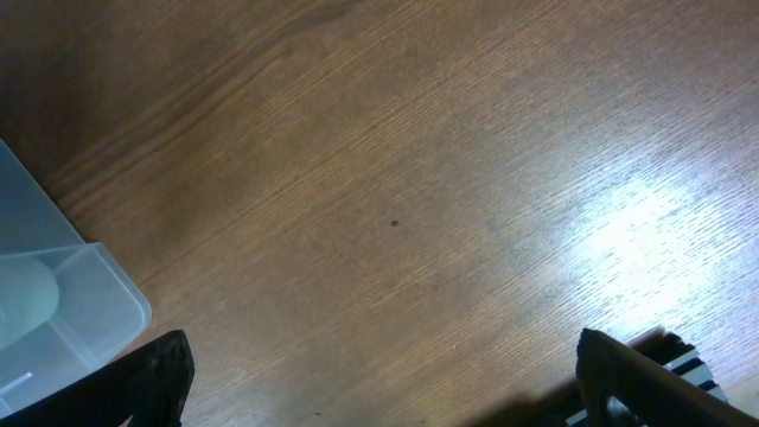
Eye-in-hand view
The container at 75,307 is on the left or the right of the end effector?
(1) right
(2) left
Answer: (2)
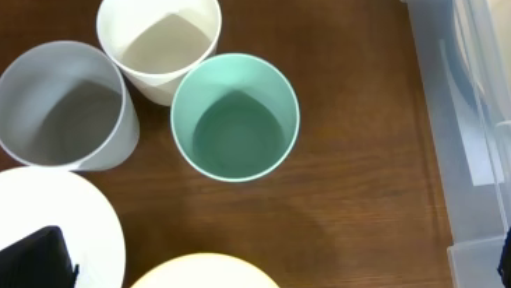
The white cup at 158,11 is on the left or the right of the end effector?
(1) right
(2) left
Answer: (2)
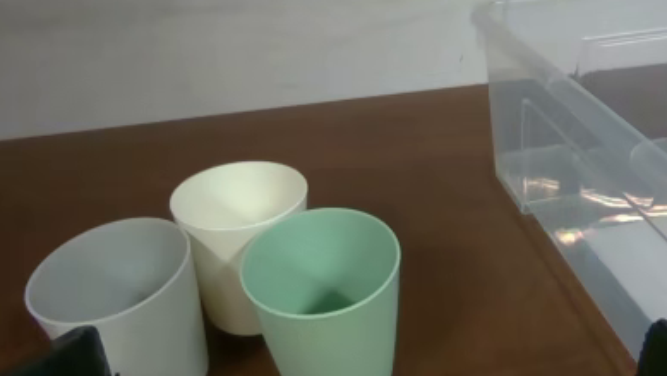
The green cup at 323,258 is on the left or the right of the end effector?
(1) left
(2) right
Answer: (1)
